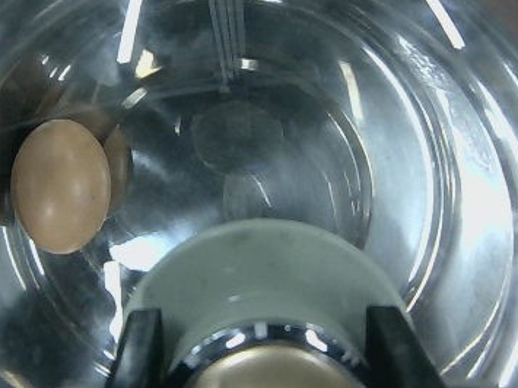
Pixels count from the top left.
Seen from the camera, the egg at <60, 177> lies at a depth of 28 cm.
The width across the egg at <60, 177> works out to 4 cm.
